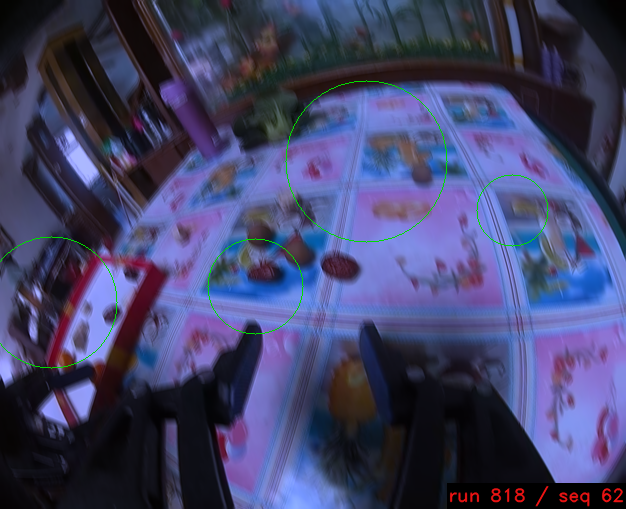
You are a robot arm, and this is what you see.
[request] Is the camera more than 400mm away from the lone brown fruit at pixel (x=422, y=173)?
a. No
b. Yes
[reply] a. No
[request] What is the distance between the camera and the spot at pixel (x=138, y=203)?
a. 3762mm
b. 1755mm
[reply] b. 1755mm
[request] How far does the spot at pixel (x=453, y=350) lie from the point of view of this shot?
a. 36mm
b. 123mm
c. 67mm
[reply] b. 123mm
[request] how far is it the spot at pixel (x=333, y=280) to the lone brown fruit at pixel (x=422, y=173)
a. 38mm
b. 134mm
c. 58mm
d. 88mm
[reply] b. 134mm
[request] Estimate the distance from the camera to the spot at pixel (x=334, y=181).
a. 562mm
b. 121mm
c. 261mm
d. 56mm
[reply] c. 261mm
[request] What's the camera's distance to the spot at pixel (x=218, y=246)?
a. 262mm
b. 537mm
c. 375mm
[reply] a. 262mm
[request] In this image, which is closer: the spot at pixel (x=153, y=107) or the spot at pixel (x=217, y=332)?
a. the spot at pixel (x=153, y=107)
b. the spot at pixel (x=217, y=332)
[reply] b. the spot at pixel (x=217, y=332)
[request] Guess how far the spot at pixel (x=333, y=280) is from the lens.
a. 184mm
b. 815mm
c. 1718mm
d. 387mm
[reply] a. 184mm
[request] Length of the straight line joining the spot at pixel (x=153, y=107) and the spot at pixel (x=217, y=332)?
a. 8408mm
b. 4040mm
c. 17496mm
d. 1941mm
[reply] d. 1941mm
